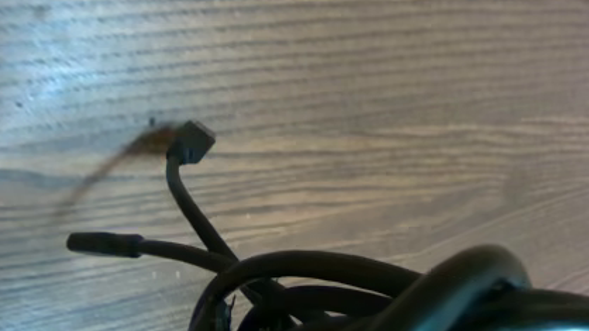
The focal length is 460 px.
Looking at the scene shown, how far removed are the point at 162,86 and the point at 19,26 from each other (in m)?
0.065

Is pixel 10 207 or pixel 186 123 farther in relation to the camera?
pixel 186 123

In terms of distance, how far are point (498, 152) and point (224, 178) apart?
25.5 centimetres

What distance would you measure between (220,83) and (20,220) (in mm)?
112

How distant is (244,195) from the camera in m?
0.248

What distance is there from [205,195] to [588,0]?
1.390 ft

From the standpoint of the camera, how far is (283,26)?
25.1 centimetres

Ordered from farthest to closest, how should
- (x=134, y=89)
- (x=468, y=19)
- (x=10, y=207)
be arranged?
(x=468, y=19) → (x=134, y=89) → (x=10, y=207)

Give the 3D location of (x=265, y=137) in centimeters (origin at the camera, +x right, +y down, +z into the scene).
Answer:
(-1.6, -1.6, 25.2)

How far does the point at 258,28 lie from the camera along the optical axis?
0.791ft

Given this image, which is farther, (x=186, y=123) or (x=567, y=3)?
(x=567, y=3)

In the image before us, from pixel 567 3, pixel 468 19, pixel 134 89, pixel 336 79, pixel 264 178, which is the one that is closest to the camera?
pixel 134 89

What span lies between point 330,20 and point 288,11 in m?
0.031

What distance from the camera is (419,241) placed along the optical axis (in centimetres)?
34.4

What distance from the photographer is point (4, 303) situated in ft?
0.597

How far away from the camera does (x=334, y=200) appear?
28.8 centimetres

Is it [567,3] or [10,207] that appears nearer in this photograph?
[10,207]

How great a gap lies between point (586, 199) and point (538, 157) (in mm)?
116

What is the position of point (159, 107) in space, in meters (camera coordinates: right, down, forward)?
(-0.064, -0.028, 0.213)

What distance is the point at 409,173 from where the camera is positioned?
0.328 meters

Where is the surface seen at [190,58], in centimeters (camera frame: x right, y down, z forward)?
(-5.1, -5.2, 22.0)

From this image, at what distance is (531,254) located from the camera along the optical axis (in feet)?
1.465

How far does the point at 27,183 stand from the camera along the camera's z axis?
182 millimetres
